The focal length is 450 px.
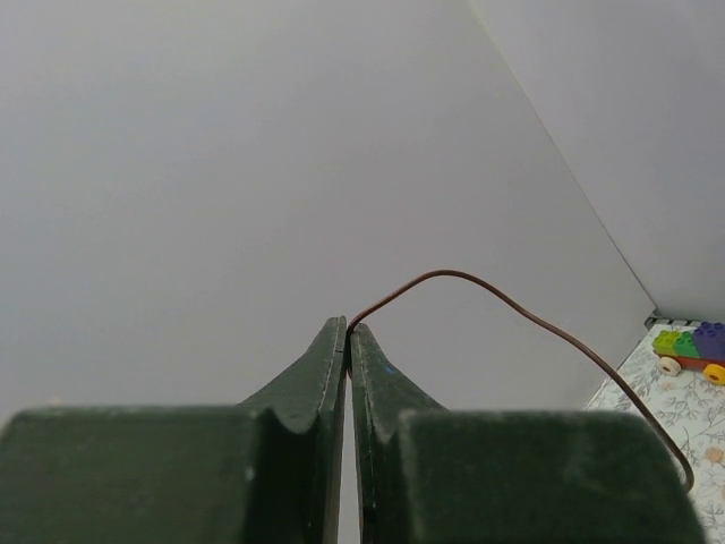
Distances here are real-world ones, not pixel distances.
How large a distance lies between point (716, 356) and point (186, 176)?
719mm

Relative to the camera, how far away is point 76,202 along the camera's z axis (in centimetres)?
48.6

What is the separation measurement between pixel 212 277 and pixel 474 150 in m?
0.419

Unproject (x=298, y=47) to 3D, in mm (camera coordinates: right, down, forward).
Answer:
(-72, -299, 577)

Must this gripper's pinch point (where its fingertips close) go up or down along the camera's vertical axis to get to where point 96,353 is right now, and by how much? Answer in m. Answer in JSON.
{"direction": "down", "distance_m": 0.067}

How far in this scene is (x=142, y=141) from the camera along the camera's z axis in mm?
511

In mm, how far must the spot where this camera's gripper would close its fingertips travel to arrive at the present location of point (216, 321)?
416

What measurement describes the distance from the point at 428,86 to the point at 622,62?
249mm

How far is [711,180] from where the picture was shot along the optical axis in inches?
22.60

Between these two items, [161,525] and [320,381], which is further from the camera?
[320,381]

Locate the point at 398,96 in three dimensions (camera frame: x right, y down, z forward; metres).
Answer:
(0.063, -0.252, 0.623)

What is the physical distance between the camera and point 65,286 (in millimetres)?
479

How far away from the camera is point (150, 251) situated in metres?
0.509

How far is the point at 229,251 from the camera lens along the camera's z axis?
0.538 meters

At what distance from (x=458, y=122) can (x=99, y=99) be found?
0.471 metres

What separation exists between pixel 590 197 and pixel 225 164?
1.923ft

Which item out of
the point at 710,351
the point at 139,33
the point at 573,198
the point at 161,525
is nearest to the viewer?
the point at 161,525

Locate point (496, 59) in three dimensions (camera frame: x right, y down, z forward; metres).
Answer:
(0.222, -0.335, 0.682)

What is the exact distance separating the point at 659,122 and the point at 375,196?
38.5 cm

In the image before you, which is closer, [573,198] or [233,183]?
[233,183]

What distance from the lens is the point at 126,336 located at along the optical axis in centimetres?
49.7

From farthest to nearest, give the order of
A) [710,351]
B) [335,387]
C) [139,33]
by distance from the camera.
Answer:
1. [710,351]
2. [139,33]
3. [335,387]

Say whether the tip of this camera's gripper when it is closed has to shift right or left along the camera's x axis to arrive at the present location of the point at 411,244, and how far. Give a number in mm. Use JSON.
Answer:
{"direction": "right", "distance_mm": 83}

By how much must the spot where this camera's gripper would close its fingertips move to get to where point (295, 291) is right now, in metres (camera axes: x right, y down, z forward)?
(-0.073, 0.002, 0.415)

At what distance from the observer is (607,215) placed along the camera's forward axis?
734 millimetres

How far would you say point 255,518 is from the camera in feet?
0.098

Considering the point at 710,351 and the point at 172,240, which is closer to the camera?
the point at 172,240
